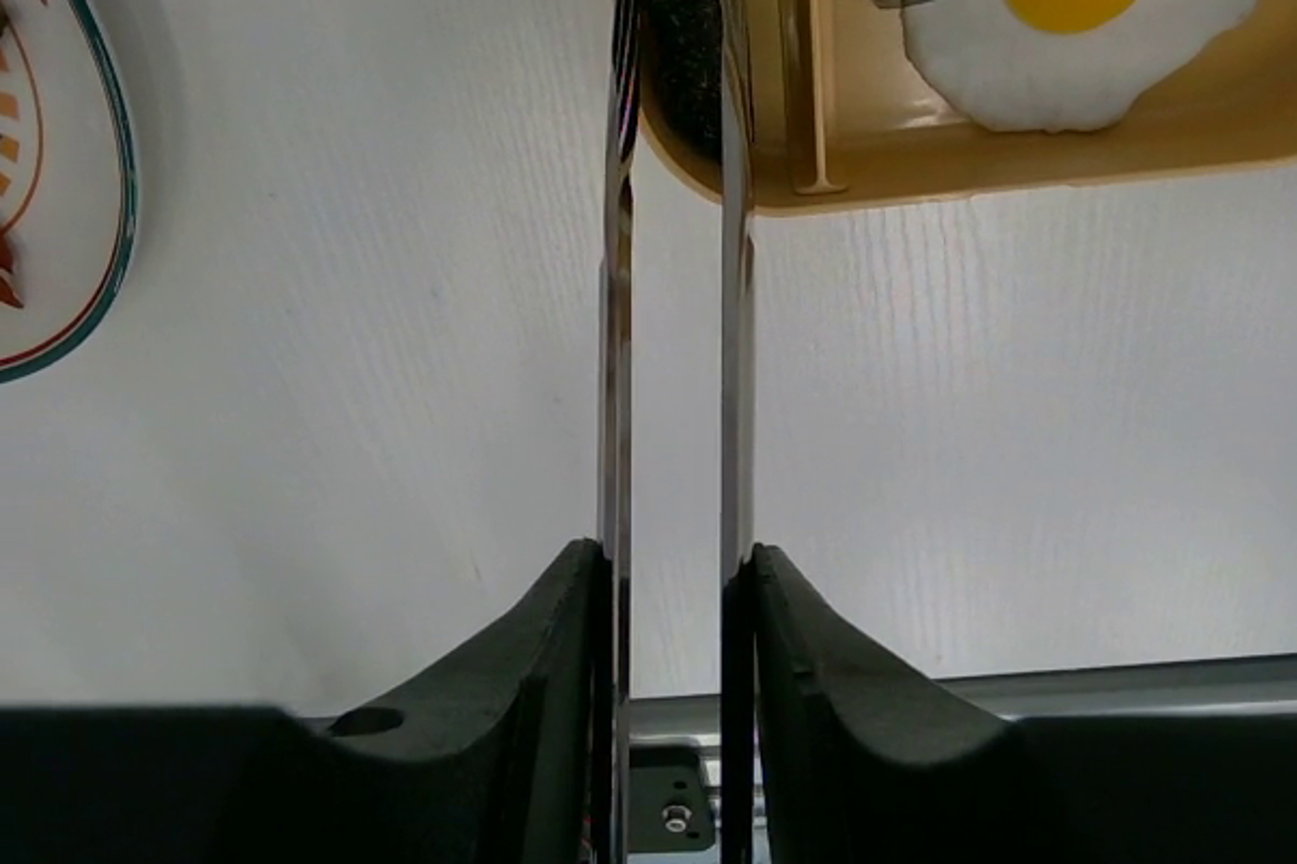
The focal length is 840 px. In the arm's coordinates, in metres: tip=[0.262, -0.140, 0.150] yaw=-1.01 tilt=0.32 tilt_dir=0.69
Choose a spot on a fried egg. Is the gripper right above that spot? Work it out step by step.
Fried egg: at (1056, 50)
Going straight down, the gripper lands at: (706, 283)
Error right in the image ≈ 0.090 m
Error up in the image ≈ 0.071 m
Image right, in the arm's axes = (cos(yaw), sin(yaw)) = (cos(-1.01), sin(-1.01)) = (0.532, -0.847)
Image up, in the arm's axes = (-sin(yaw), cos(yaw)) = (0.847, 0.532)
Move = error right × image right + error up × image up = 0.090 × (0.532, -0.847) + 0.071 × (0.847, 0.532) = (0.108, -0.038) m
Goal = tip + move = (0.262, -0.140) + (0.108, -0.038) = (0.370, -0.178) m
Distance to move = √(0.108² + (-0.038)²) = 0.114 m
Lined up (within 0.02 m)? 0.114 ≥ 0.02, so no
